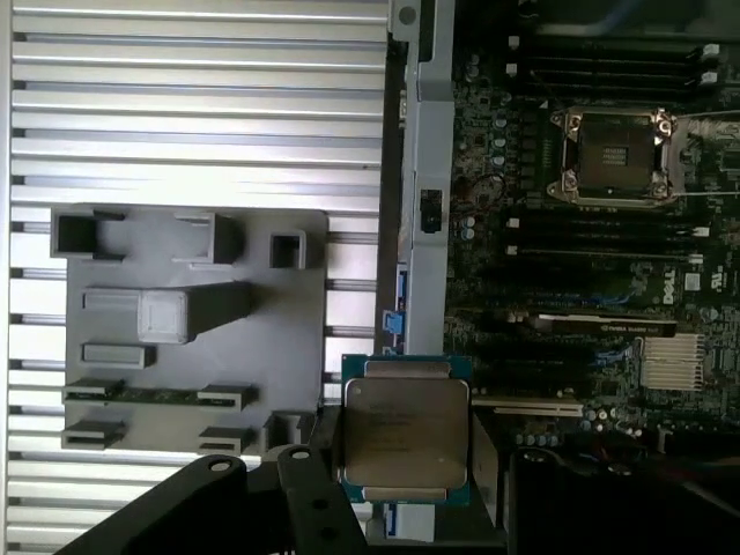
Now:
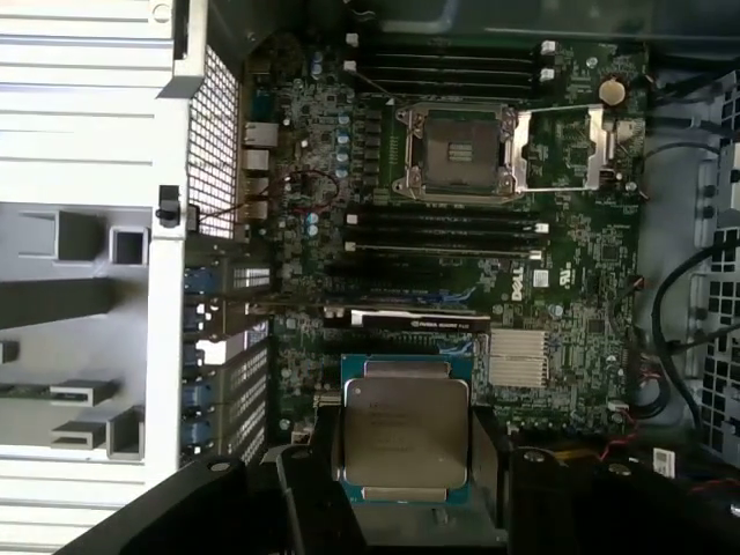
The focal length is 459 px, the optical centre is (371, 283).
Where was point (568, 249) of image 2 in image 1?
[719, 252]
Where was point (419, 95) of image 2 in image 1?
[573, 98]
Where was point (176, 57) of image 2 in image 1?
[421, 59]
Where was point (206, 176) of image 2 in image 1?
hidden
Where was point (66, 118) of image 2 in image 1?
[205, 119]
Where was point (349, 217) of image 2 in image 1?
[512, 221]
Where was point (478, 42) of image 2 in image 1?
[632, 45]
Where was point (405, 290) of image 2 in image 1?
[557, 294]
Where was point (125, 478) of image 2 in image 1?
hidden
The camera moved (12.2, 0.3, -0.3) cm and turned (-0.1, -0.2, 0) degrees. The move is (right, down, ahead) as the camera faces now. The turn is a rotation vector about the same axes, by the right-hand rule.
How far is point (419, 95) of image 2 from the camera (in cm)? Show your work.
In image 1: (573, 98)
Lens distortion: small
Corrected for the turn = (573, 98) rotated by (0.1, 0.2, 0) degrees = (575, 97)
Shift in x = 575 - 419 = 156 px
Pixels from centre = 575 - 371 = 204 px
Depth = (focal length · move right - pixels from centre · move ahead) / shift = (459 · 12.2 - 204 · (-0.3)) / 156 = (5599.8 - (-61.2)) / 156 = 5661 / 156 = 36.3 cm
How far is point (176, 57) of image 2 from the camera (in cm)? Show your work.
In image 1: (421, 59)
Lens distortion: small
Corrected for the turn = (421, 59) rotated by (0.1, 0.2, 0) degrees = (423, 58)
Shift in x = 423 - 176 = 247 px
Pixels from centre = 423 - 371 = 52 px
Depth = (focal length · move right - pixels from centre · move ahead) / shift = (459 · 12.2 - 52 · (-0.3)) / 247 = (5599.8 - (-15.6)) / 247 = 5615.4 / 247 = 22.7 cm
